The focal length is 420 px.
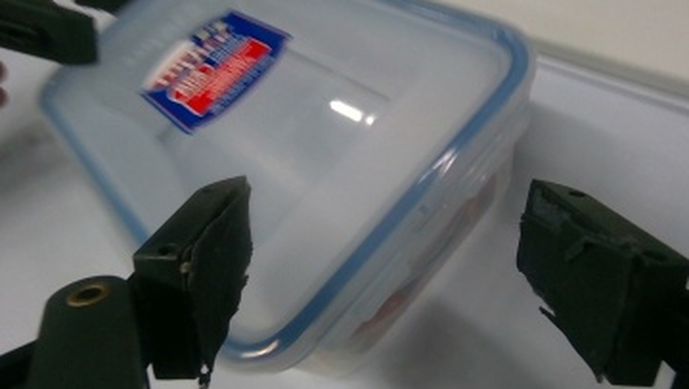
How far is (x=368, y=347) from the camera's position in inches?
6.34

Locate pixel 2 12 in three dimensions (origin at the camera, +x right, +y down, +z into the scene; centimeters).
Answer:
(-14.2, -7.6, 17.0)

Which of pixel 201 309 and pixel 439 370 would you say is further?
pixel 439 370

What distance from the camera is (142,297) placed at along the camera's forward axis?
6.7 centimetres

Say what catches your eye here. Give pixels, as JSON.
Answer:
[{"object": "container lid", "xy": [351, 110]}]

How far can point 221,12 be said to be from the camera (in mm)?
178

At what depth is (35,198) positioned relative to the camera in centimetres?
27.7

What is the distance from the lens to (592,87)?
18.4 cm

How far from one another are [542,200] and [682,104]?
12.2 centimetres

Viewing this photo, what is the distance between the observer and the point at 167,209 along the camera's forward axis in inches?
5.16

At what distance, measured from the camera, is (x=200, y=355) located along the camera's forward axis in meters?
0.070

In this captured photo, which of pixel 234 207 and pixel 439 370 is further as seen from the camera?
pixel 439 370

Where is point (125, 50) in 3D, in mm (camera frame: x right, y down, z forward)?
(-98, -65, 185)

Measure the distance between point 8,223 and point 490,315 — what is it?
30.3 centimetres

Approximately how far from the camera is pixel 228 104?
0.144 meters

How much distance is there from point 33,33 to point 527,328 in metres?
0.231

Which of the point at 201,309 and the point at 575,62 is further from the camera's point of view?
the point at 575,62

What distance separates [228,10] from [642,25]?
17.9 cm
